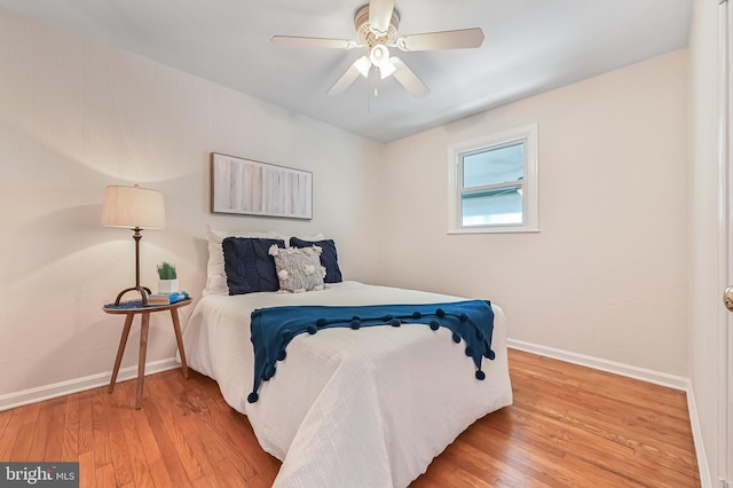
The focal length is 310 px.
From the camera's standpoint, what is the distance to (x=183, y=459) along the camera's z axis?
4.52ft

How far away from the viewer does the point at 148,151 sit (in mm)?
2340

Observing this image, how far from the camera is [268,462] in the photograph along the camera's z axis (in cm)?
137

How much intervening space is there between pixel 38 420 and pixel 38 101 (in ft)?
6.23

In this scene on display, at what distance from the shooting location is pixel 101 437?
5.05ft

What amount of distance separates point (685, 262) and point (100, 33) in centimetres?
426

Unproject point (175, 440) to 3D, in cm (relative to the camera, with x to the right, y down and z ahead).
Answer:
(-94, 97, 152)

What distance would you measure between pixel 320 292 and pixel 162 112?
1873mm

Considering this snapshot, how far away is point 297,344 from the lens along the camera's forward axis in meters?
1.35

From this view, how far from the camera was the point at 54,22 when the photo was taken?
6.40ft

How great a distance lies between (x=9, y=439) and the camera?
152cm

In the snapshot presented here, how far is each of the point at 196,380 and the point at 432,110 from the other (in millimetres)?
3177

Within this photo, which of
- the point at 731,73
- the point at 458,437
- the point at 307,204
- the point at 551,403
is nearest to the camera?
the point at 731,73

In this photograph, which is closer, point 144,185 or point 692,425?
point 692,425

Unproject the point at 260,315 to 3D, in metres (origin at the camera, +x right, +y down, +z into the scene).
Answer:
(-0.57, 0.38, 1.65)

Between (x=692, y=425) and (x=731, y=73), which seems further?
(x=692, y=425)

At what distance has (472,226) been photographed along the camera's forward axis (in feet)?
10.9

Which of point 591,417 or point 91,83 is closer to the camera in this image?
point 591,417

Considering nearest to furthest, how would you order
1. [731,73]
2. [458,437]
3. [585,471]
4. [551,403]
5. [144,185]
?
[731,73] → [585,471] → [458,437] → [551,403] → [144,185]

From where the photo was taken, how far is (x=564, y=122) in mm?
2668

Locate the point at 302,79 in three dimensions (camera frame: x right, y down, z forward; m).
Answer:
(-0.54, -1.38, 2.59)

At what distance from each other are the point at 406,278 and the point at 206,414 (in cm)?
262

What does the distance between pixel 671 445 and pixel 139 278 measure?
323 cm
